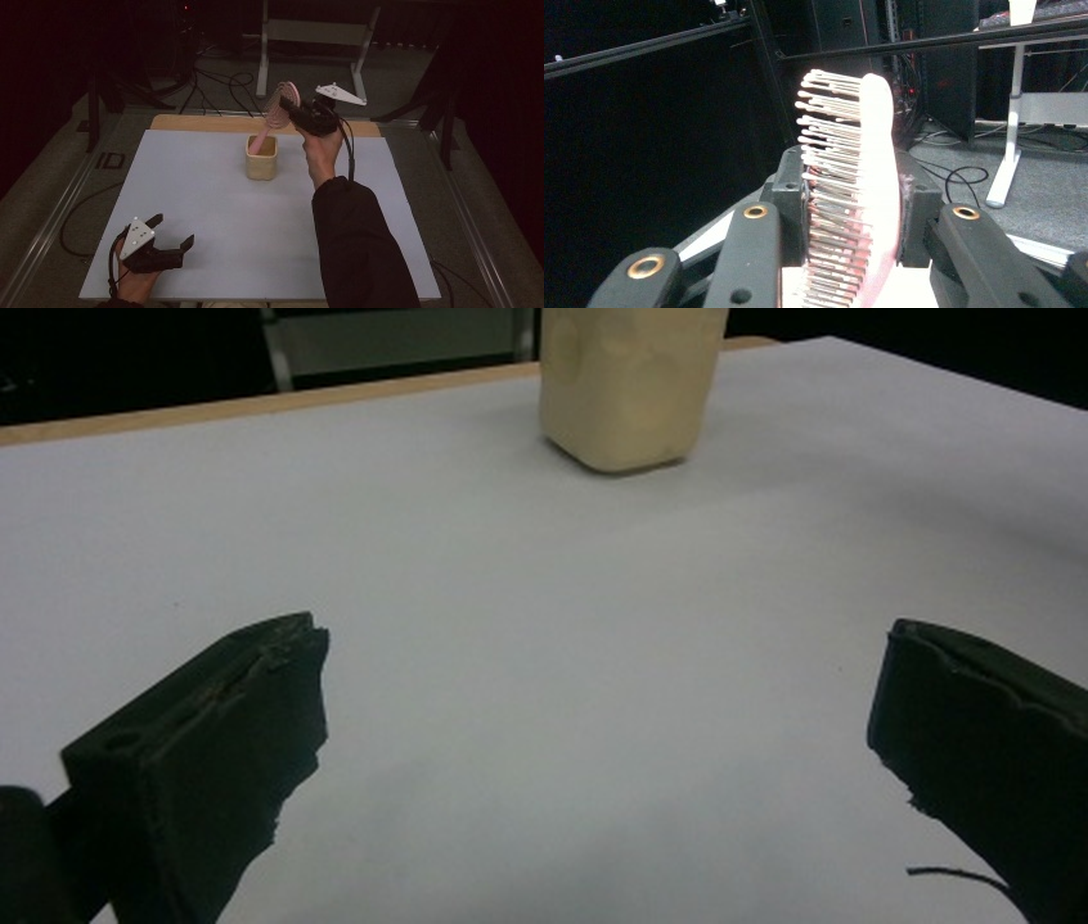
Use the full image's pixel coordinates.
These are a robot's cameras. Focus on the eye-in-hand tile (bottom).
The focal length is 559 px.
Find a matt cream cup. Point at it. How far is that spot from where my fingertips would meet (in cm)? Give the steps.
Where the fingertips would meet: pixel (591, 653), depth ≈ 11.4 cm
Matt cream cup: pixel (629, 386), depth ≈ 29.1 cm
Forward = object depth - fingertip depth = 29.1 - 11.4 = 17.7 cm
Right of the fingertips ≈ 3.5 cm
Down from the fingertips ≈ -12.8 cm
Straight-line distance = √(forward² + right² + down²) = √(17.7² + 3.5² + (-12.8)²) = 22.1 cm
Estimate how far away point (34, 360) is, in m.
1.40
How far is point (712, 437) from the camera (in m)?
0.38
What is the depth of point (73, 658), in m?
0.20
